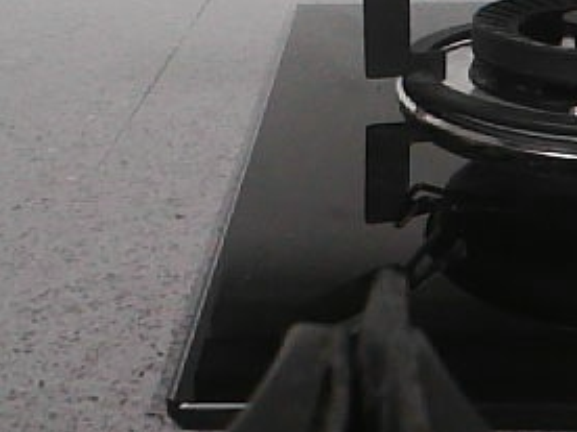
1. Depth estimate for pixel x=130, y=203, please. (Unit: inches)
14.9 inches.
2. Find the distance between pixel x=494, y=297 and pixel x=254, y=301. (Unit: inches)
2.8 inches.
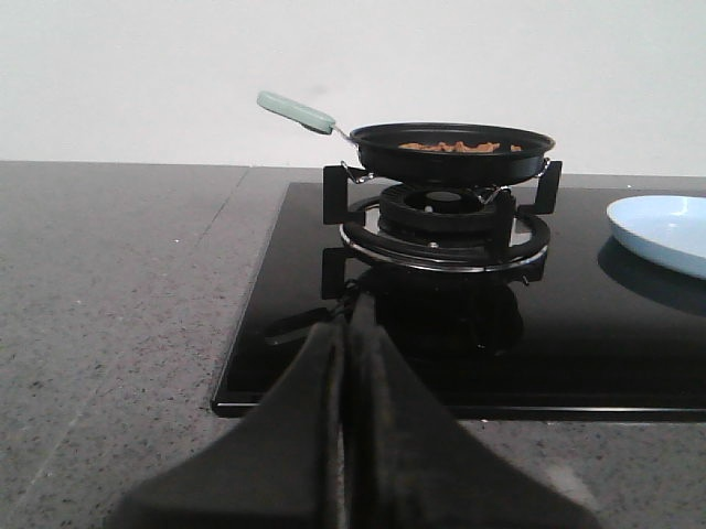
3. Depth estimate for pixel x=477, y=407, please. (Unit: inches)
10.1 inches.
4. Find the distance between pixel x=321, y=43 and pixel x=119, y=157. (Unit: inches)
11.9 inches.
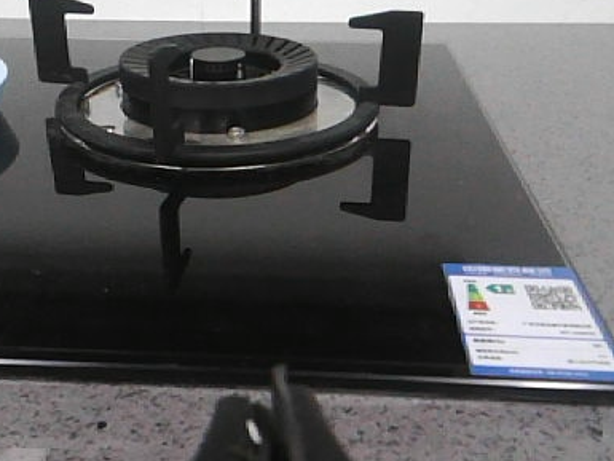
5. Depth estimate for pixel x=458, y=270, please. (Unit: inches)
11.4 inches.
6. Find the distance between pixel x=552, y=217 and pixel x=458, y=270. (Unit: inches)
3.2 inches.
